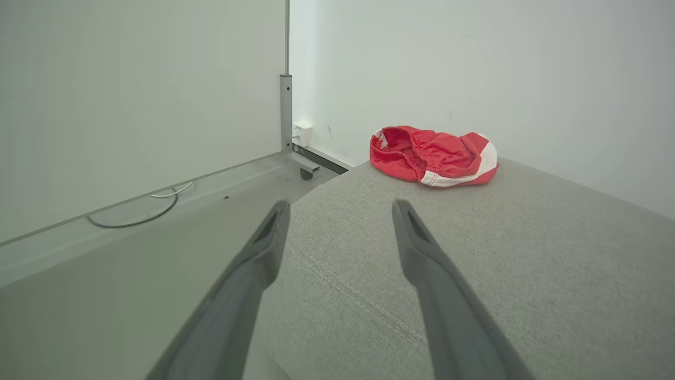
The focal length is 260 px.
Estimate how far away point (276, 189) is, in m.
0.998
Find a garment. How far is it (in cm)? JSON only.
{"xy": [433, 156], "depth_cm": 40.6}
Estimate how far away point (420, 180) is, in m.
0.365
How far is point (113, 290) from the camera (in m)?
0.544
